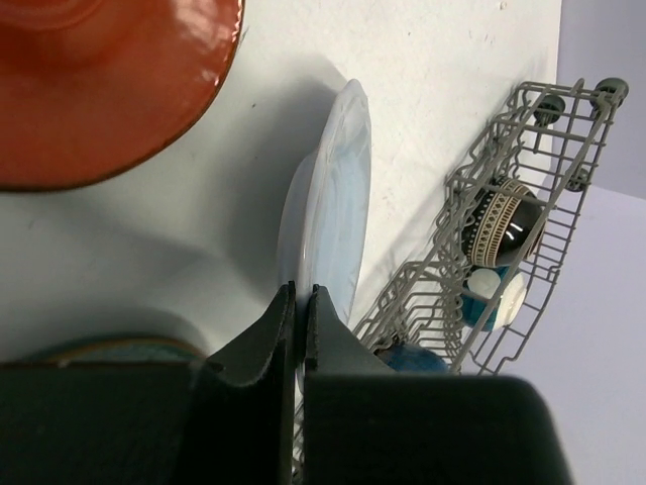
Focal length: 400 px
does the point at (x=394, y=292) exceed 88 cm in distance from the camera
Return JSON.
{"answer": false}

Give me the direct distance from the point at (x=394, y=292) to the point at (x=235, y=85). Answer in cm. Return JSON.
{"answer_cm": 25.6}

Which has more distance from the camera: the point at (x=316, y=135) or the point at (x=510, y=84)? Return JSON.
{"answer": "point at (x=510, y=84)"}

